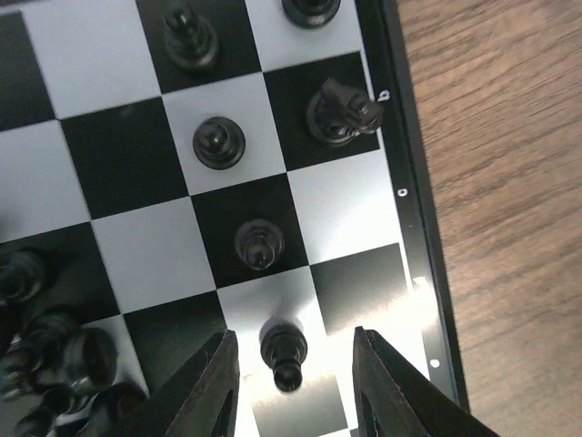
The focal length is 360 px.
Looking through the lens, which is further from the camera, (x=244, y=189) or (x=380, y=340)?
(x=244, y=189)

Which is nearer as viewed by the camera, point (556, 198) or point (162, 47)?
point (162, 47)

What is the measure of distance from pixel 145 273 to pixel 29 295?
0.034 m

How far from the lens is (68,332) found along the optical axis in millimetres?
107

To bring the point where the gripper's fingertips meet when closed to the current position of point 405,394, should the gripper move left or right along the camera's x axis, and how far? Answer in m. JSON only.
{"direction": "right", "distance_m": 0.018}

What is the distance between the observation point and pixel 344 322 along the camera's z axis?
12.3 centimetres

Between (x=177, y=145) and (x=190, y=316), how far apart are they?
0.182 ft

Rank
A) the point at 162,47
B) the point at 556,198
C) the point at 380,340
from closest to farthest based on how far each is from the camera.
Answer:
the point at 380,340 < the point at 162,47 < the point at 556,198

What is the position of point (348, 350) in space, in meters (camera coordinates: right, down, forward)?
(0.019, 0.045, 0.125)

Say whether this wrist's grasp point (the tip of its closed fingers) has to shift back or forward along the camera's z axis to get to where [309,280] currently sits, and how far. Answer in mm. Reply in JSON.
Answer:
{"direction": "forward", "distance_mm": 25}

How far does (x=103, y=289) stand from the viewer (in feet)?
0.373

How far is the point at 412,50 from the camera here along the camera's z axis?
0.425 feet

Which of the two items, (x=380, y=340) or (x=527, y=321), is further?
(x=527, y=321)

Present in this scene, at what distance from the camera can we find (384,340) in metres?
0.082

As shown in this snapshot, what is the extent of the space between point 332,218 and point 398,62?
5.4 centimetres

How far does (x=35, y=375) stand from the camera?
0.333 ft

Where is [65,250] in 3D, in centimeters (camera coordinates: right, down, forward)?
(-7.2, 0.9, 11.1)

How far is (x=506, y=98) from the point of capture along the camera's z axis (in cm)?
13.5

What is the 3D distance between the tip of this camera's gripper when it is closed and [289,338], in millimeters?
18

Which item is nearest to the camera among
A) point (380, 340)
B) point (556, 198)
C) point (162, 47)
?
point (380, 340)

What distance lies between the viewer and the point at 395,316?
0.409 ft

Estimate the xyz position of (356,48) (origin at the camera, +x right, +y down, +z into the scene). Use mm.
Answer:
(19, -54, 112)

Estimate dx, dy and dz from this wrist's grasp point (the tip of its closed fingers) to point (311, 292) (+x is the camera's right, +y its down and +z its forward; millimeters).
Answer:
(5, -11, 25)

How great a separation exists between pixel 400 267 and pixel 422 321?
2.2 centimetres

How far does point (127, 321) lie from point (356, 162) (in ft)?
0.298

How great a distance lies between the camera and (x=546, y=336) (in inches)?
5.93

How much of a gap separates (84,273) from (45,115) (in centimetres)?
5.0
